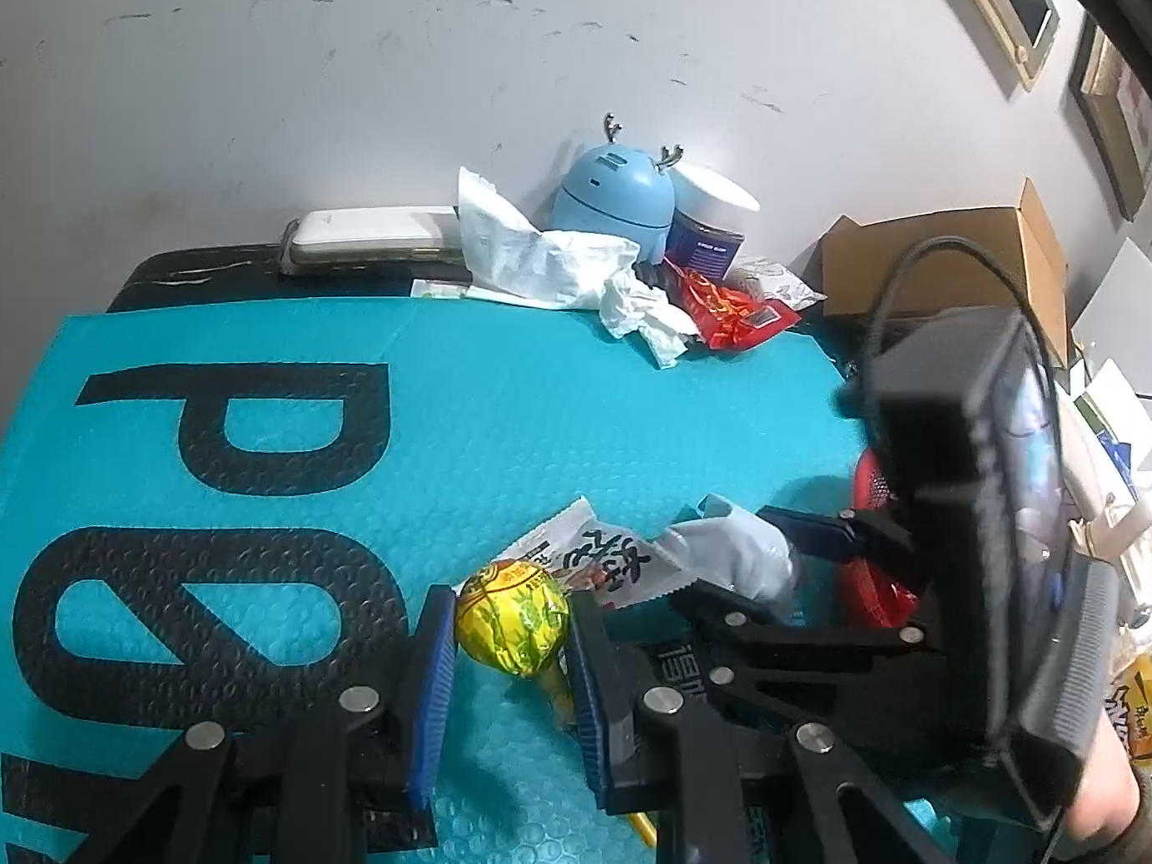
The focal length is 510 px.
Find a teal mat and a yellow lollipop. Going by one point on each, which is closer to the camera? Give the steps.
Teal mat: pixel (475, 425), depth ~ 24.7 cm
Yellow lollipop: pixel (513, 629), depth ~ 10.6 cm
Comparison: 10.6 < 24.7
Closer to the camera: yellow lollipop
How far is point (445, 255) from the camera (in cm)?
31.8
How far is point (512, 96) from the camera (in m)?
0.287
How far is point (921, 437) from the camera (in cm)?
7.0
